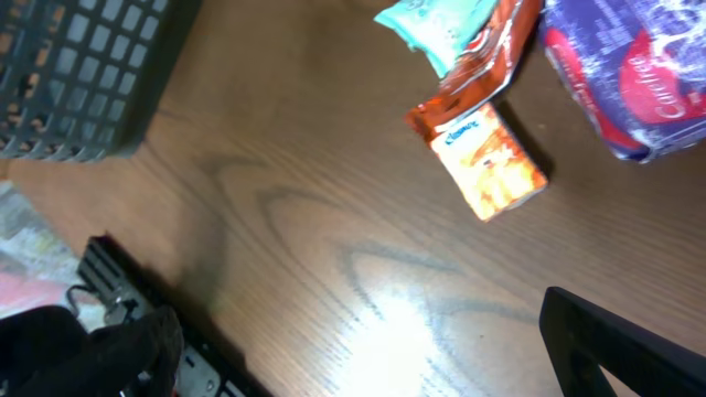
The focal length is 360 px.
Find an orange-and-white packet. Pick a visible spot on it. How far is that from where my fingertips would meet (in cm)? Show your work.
Where the fingertips would meet: at (349, 328), depth ≈ 9.5 cm
Orange-and-white packet: at (499, 176), depth ≈ 25.1 cm
Ahead = object depth - fingertip depth = 25.1 - 9.5 = 15.6 cm
Right of the fingertips ≈ 10.5 cm
Down from the fingertips ≈ -4.9 cm
Straight-line distance = sqrt(ahead^2 + right^2 + down^2) = sqrt(15.6^2 + 10.5^2 + (-4.9)^2) = 19.4 cm
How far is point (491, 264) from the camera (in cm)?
27.6
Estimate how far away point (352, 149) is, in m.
0.342
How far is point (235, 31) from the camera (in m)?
0.434
